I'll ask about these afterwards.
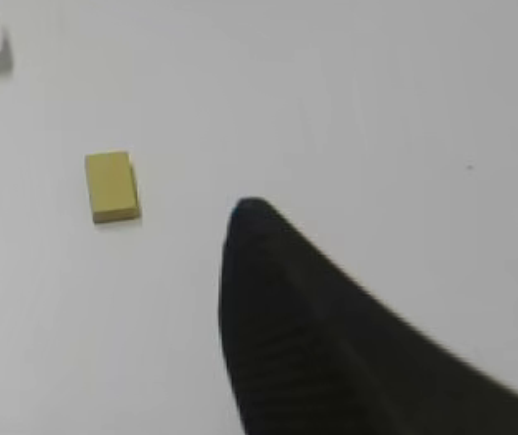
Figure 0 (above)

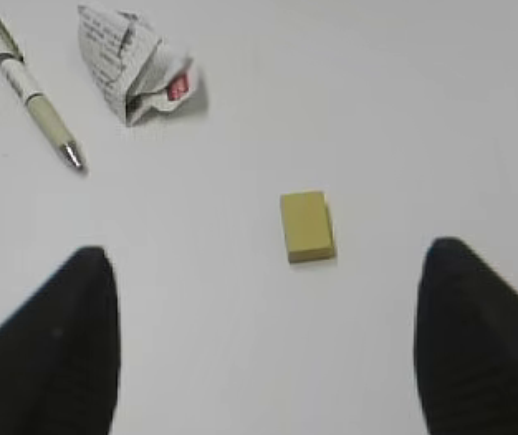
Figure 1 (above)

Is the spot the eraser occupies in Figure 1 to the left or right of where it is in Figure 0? right
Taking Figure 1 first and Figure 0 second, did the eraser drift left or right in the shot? left
